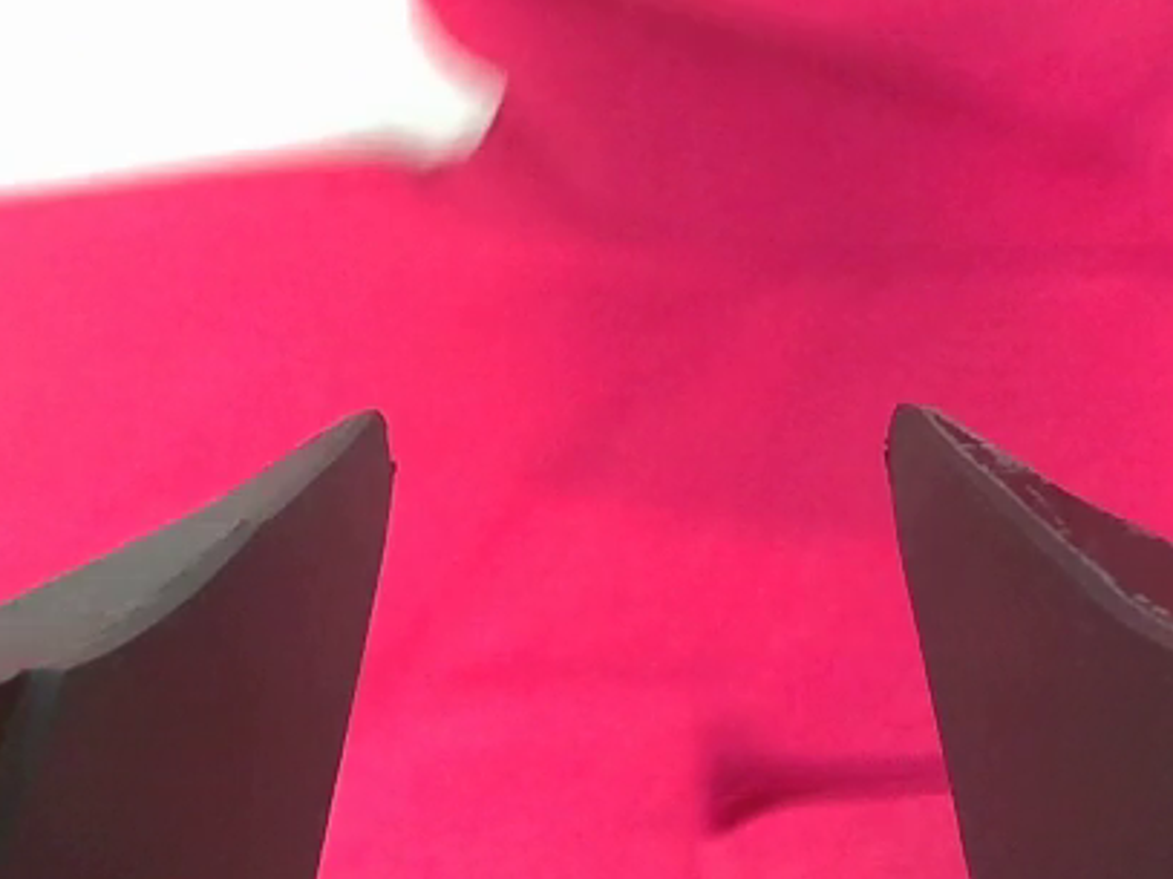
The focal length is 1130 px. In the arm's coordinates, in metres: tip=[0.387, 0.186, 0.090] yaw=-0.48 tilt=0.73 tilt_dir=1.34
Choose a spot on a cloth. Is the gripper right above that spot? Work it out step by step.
Cloth: at (1056, 70)
Going straight down, the gripper lands at: (723, 328)
Gap right in the image: about 0.059 m
Gap up in the image: about 0.050 m
Image right, in the arm's axes = (cos(yaw), sin(yaw)) = (cos(-0.48), sin(-0.48)) = (0.887, -0.462)
Image up, in the arm's axes = (-sin(yaw), cos(yaw)) = (0.462, 0.887)
Move = gap right * image right + gap up * image up = 0.059 * (0.887, -0.462) + 0.050 * (0.462, 0.887) = (0.075, 0.017) m
New position = tip + move = (0.387, 0.186) + (0.075, 0.017) = (0.462, 0.203) m
Distance to move = sqrt(0.075^2 + 0.017^2) = 0.077 m
Lined up (within 0.02 m)? 0.077 >= 0.02, so no
